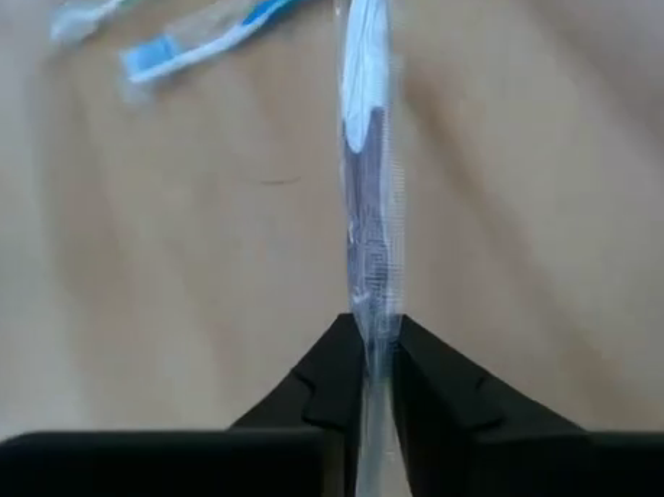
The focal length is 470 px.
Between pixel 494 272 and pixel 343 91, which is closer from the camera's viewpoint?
pixel 494 272

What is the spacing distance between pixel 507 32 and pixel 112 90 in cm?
19.8

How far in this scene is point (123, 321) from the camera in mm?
207

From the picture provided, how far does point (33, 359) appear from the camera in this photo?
0.757 ft

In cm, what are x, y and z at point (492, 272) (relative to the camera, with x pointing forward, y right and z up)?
(14.0, 4.8, -0.7)

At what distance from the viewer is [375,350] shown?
99 millimetres

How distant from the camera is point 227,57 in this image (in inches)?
8.29

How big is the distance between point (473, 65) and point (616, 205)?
6.4 cm

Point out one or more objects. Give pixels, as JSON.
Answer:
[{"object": "wrapped toothbrush", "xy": [368, 201]}]

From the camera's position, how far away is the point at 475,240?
14.4cm

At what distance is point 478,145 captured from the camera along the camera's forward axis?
0.492 ft

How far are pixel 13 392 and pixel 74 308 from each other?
57 millimetres

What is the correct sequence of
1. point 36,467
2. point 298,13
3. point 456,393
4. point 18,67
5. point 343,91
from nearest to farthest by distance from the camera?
point 36,467 → point 456,393 → point 343,91 → point 298,13 → point 18,67

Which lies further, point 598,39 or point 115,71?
point 115,71

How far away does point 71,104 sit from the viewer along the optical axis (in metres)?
0.261

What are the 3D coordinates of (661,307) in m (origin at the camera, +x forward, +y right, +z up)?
(0.120, 0.084, -0.015)

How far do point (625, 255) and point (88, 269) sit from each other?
220 millimetres

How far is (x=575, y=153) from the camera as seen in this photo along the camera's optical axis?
0.447 feet
